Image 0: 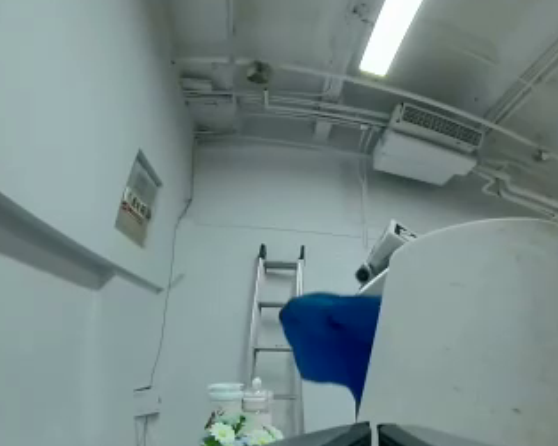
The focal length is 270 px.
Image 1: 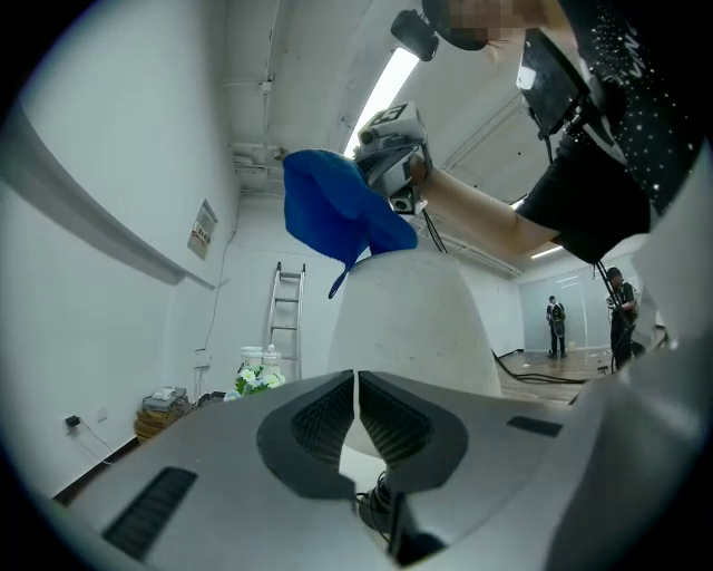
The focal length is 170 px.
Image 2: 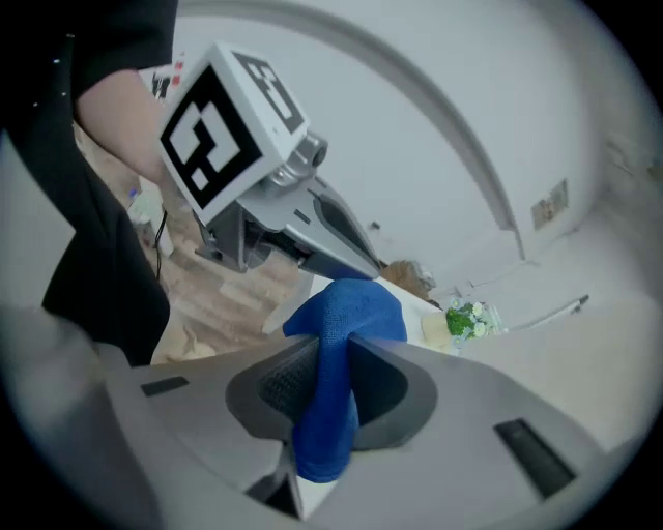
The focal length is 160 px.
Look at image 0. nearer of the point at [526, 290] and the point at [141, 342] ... The point at [526, 290]
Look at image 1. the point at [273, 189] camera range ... 238 cm
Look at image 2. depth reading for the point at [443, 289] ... 206 cm
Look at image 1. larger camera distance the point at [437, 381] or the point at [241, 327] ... The point at [241, 327]
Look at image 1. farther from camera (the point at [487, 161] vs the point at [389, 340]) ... The point at [487, 161]
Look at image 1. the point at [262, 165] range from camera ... 182 cm
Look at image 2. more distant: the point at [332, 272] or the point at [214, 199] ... The point at [332, 272]
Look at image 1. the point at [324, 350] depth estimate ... 226 cm
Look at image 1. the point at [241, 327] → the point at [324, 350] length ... 118 cm
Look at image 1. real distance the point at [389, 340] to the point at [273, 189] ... 311 cm
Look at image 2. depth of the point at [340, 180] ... 133 cm
